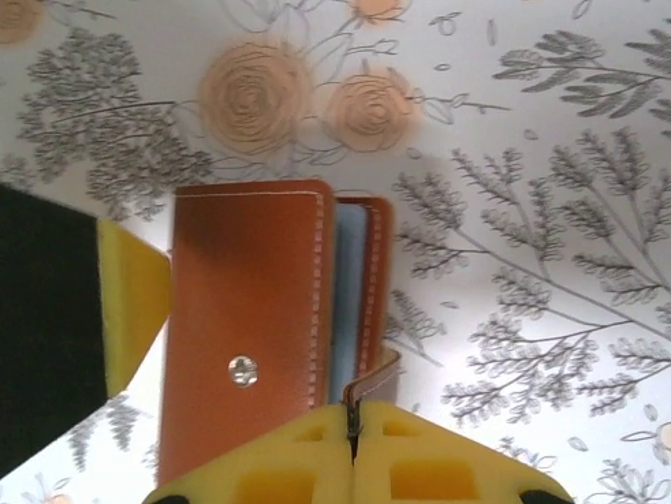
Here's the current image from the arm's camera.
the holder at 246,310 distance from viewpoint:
15 cm
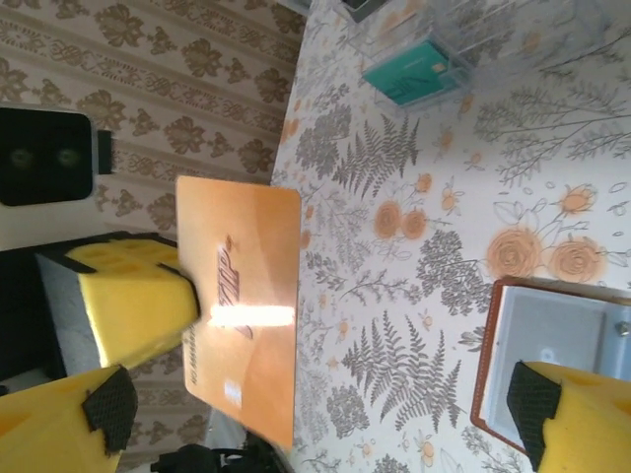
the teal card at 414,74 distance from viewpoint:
35 cm
